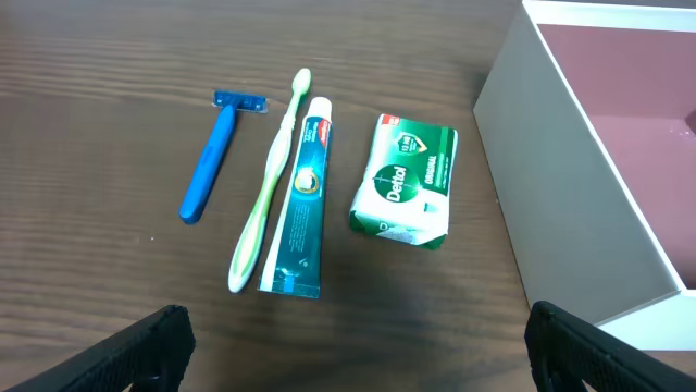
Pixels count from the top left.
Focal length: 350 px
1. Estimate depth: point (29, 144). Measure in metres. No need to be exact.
That's 0.25 m.
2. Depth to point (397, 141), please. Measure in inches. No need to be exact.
The camera is 9 in from point (397, 141).
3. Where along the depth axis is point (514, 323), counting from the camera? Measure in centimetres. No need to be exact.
It's 20 cm away.
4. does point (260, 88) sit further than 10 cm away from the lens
yes
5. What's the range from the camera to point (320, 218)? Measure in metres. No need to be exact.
Approximately 0.22 m.
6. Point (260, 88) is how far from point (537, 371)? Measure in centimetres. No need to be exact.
The distance is about 28 cm.
